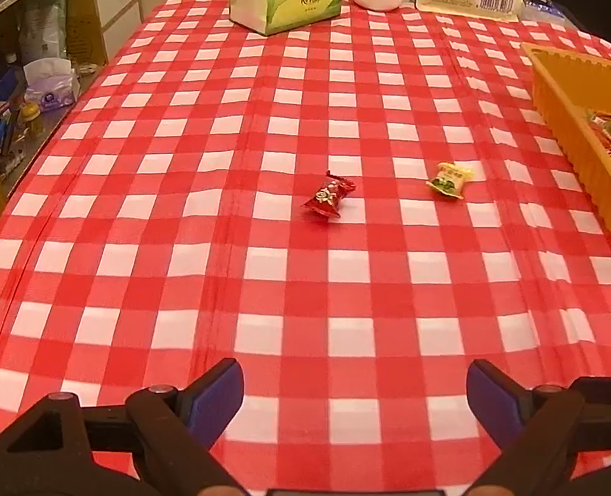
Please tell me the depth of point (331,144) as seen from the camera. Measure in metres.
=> 0.41 metres
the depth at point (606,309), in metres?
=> 0.29 metres
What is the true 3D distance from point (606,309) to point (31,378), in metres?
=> 0.41 metres
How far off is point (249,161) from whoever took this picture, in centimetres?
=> 39 centimetres
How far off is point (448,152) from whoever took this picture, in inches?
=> 16 inches
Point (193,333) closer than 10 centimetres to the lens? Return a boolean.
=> False
